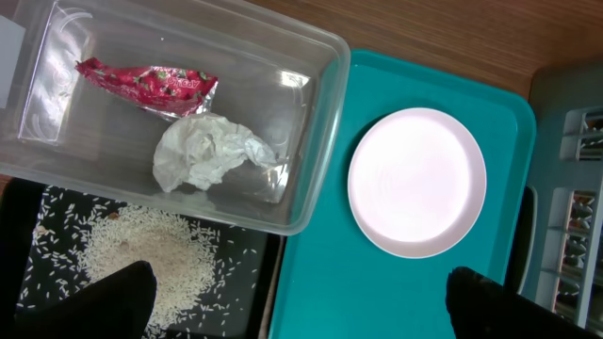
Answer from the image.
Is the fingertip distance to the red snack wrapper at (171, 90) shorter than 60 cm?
Yes
